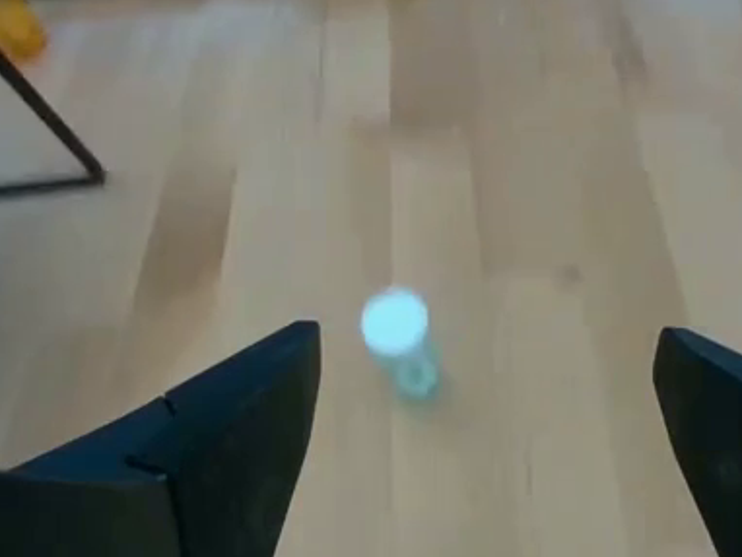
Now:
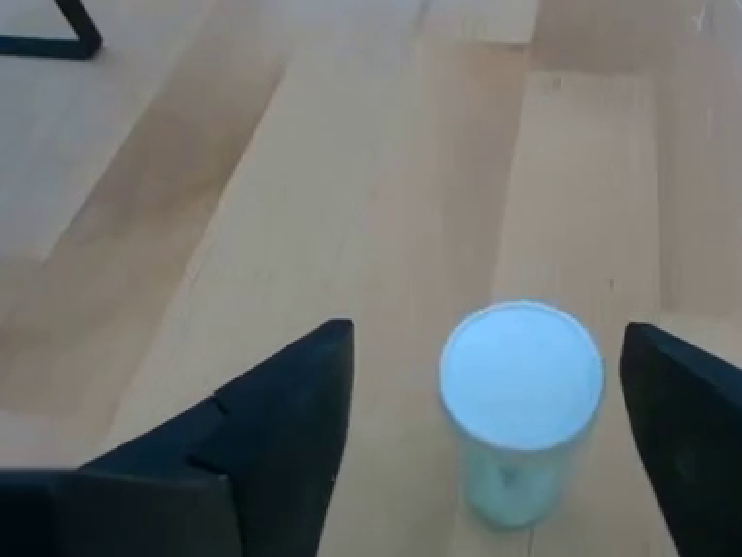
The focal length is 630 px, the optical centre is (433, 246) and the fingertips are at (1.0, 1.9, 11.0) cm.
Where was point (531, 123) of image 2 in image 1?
[396, 171]
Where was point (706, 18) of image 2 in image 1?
[496, 74]
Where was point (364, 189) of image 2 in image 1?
[306, 238]
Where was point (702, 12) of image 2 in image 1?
[493, 70]
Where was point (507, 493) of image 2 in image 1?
[415, 379]
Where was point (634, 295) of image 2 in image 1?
[466, 270]
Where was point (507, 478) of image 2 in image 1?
[414, 373]
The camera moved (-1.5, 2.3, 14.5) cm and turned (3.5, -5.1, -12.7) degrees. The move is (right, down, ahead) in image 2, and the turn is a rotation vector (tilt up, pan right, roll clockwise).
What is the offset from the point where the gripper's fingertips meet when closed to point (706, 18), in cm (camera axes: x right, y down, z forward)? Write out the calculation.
Match in image 1: (496, 74)
Lens distortion: small
Corrected for the turn = (496, 74) rotated by (-3.5, 5.1, 12.7) degrees = (584, 136)
Disparity in x = 584 − 706 = -122 px
Pixels from centre = 584 − 433 = 151 px
Depth = (focal length × move right − pixels from centre × move ahead) / disparity = (630 × (-1.5) − 151 × 14.5) / (-122) = (-945 − 2189.5) / (-122) = -3134.5 / (-122) = 25.7 cm
Right of the camera = (x − centre x) × depth / focal length = (706 − 433) × 25.7 / 630 = 11.1 cm
Down from the camera = (y − centre y) × depth / focal length = (18 − 246) × 25.7 / 630 = -9.3 cm
From the fingertips = (right, down, depth) − fingertips = (11.1, -9.3, 25.7) − (1.0, 1.9, 11.0) = (10.1, -11.2, 14.7) cm
Between the fingers? no
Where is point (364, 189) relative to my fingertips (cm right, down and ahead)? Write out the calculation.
Match in image 1: (306, 238)
Lens distortion: small
Corrected for the turn = (306, 238) rotated by (-3.5, 5.1, 12.7) degrees = (364, 255)
Disparity in y = 255 − 189 = 66 px
Pixels from centre = 255 − 246 = 9 px
Depth = (focal length × move down − pixels from centre × move ahead) / disparity = (630 × 2.3 − 9 × 14.5) / 66 = (1449 − 130.5) / 66 = 1318.5 / 66 = 20.0 cm
Right of the camera = (x − centre x) × depth / focal length = (364 − 433) × 20.0 / 630 = -2.2 cm
Down from the camera = (y − centre y) × depth / focal length = (189 − 246) × 20.0 / 630 = -1.8 cm
From the fingertips = (right, down, depth) − fingertips = (-2.2, -1.8, 20.0) − (1.0, 1.9, 11.0) = (-3.2, -3.7, 9.0) cm
Between the fingers? no
